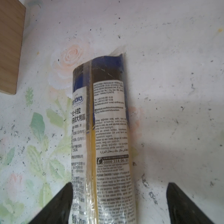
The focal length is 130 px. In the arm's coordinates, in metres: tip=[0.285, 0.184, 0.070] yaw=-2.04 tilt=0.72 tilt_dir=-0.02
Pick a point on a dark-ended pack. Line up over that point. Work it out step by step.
Dark-ended pack: at (107, 119)
Going straight down, the gripper lands at: (133, 175)
Gap right in the picture ≈ -0.026 m
Gap up in the picture ≈ 0.056 m
Picture right, in the arm's axes = (cos(yaw), sin(yaw)) = (cos(-2.04), sin(-2.04)) = (-0.452, -0.892)
Picture up, in the arm's axes = (-sin(yaw), cos(yaw)) = (0.892, -0.452)
Move = gap right · picture right + gap up · picture up = -0.026 · (-0.452, -0.892) + 0.056 · (0.892, -0.452) = (0.062, -0.002) m
Goal = tip + move = (0.285, 0.184) + (0.062, -0.002) = (0.347, 0.182) m
Distance to move = √(0.062² + (-0.002)²) = 0.062 m
Lined up before moving (within 0.02 m)? 0.062 ≥ 0.02, so no
